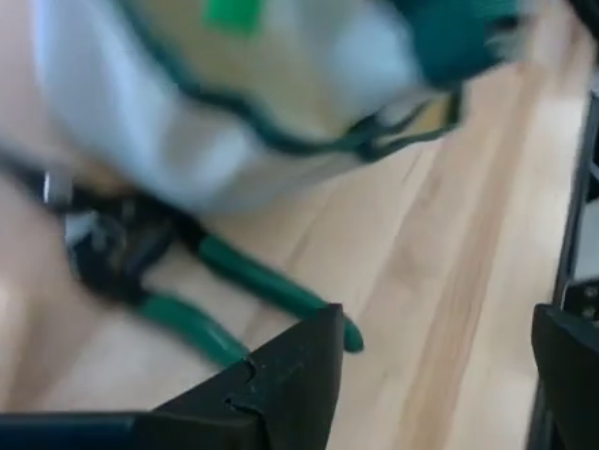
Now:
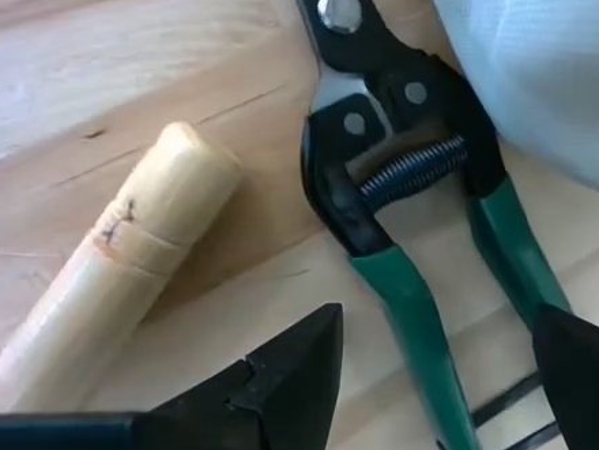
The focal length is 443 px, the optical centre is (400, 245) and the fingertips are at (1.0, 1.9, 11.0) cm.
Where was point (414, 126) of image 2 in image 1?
[137, 227]
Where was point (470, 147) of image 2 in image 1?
[177, 223]
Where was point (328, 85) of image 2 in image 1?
[72, 224]
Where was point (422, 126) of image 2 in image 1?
[142, 225]
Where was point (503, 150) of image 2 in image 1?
[203, 220]
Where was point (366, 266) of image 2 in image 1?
[150, 310]
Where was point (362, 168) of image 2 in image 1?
[120, 260]
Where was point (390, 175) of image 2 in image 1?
[136, 258]
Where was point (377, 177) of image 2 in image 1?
[130, 263]
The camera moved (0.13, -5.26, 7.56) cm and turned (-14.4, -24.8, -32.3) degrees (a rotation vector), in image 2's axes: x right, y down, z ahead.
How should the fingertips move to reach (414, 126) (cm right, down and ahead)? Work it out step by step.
In image 1: (137, 227)
Lens distortion: small
With the camera's turn undone = (137, 227) rotated by (14.4, 24.8, 32.3) degrees = (412, 44)
Shift in y = 44 - 126 = -82 px
Pixels from centre = 44 - 245 = -201 px
Depth = (focal length · move down - pixels from centre · move ahead) / shift = (443 · (-5.26) - (-201) · 7.56) / (-82) = (-2330.18 - (-1519.56)) / (-82) = -810.62 / (-82) = 9.9 cm
Right of the camera = (x - centre x) · depth / focal length = (414 - 400) · 9.9 / 443 = 0.3 cm
Down from the camera = (y - centre y) · depth / focal length = (126 - 245) · 9.9 / 443 = -2.7 cm
From the fingertips = (right, down, depth) - fingertips = (0.3, -2.7, 9.9) - (1.0, 1.9, 11.0) = (-0.7, -4.6, -1.1) cm
Between the fingers? no
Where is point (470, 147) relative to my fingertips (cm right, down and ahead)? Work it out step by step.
In image 1: (177, 223)
Lens distortion: small
With the camera's turn undone = (177, 223) rotated by (14.4, 24.8, 32.3) degrees = (444, 57)
Shift in y = 57 - 147 = -90 px
Pixels from centre = 57 - 245 = -188 px
Depth = (focal length · move down - pixels from centre · move ahead) / shift = (443 · (-5.26) - (-188) · 7.56) / (-90) = (-2330.18 - (-1421.28)) / (-90) = -908.9 / (-90) = 10.1 cm
Right of the camera = (x - centre x) · depth / focal length = (470 - 400) · 10.1 / 443 = 1.6 cm
Down from the camera = (y - centre y) · depth / focal length = (147 - 245) · 10.1 / 443 = -2.2 cm
From the fingertips = (right, down, depth) - fingertips = (1.6, -2.2, 10.1) - (1.0, 1.9, 11.0) = (0.6, -4.1, -0.9) cm
Between the fingers? no
